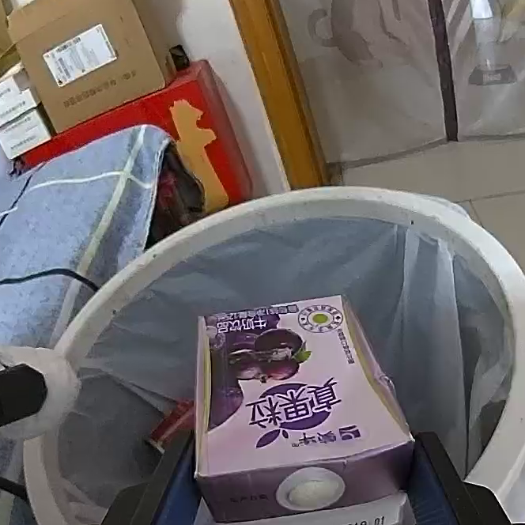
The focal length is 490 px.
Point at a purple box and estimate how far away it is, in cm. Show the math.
Location: (302, 424)
Endpoints: (196, 425), (393, 394)
Apparent size = √((393 - 196)² + (425 - 394)²) = 199 px
True size ≈ 5.0 cm
Distance from the camera = focal length × true size / apparent size = 490 × 5.0 / 199 = 12.3 cm
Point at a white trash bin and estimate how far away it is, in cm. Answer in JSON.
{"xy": [443, 300], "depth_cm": 24.6}
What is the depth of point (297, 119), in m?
0.989
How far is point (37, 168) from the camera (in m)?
0.532
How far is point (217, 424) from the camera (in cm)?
11.7
